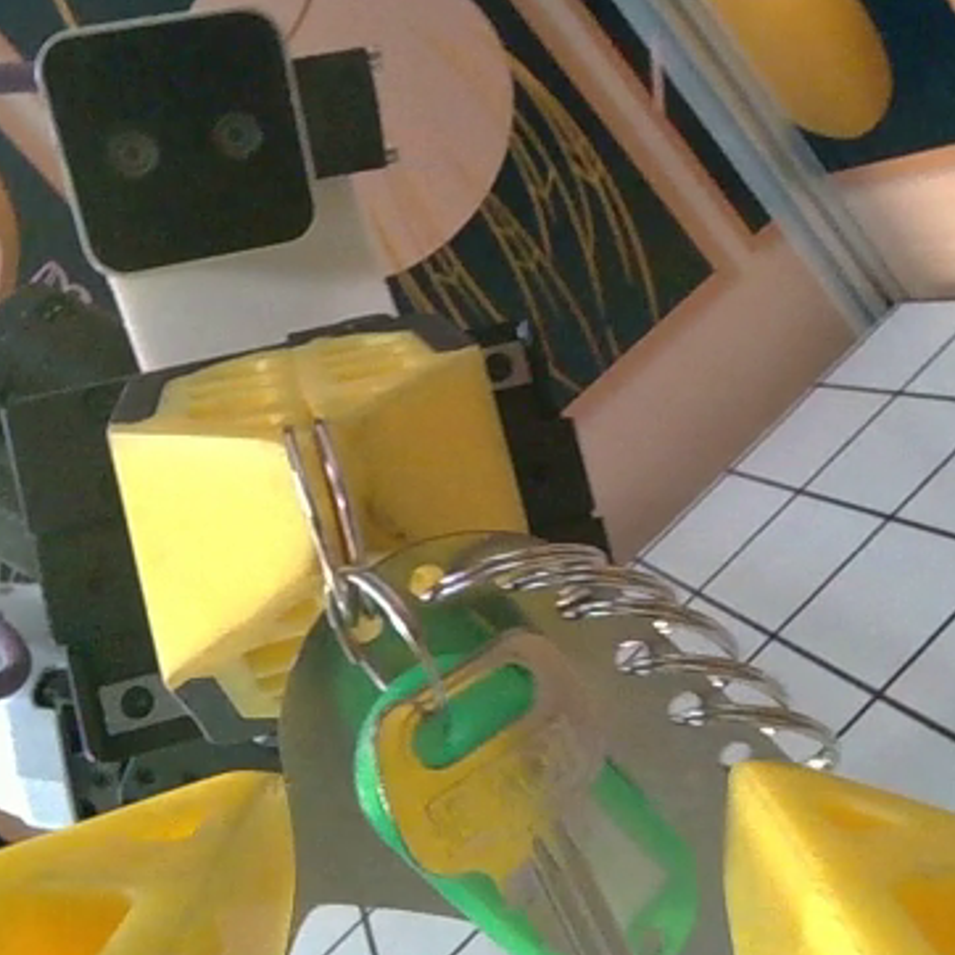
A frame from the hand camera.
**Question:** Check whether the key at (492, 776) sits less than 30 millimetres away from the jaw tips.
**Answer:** yes

